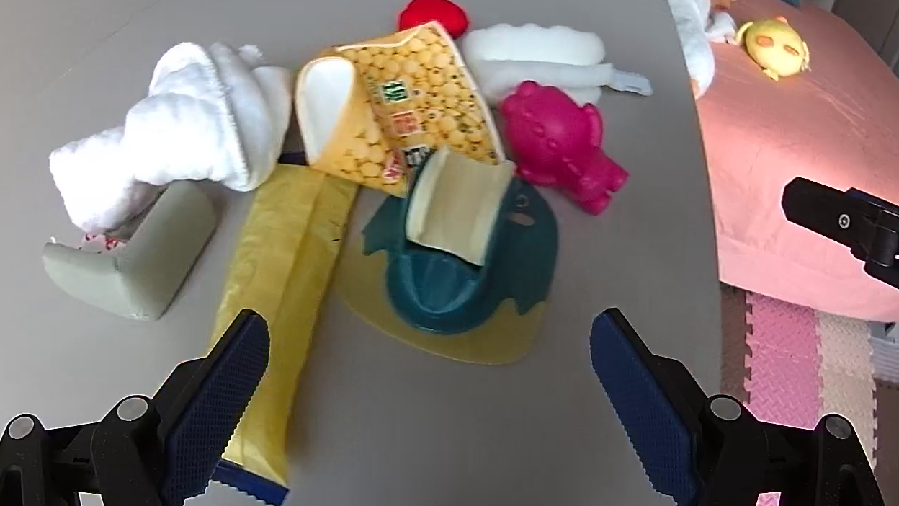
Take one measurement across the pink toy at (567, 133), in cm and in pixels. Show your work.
True size: about 4.1 cm
Edges: (540, 186), (582, 105)
Apparent size = sqrt((582 - 540)^2 + (186 - 105)^2) = 91 px
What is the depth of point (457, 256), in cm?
15.4
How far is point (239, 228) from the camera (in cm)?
18.5
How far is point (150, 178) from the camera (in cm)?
14.9
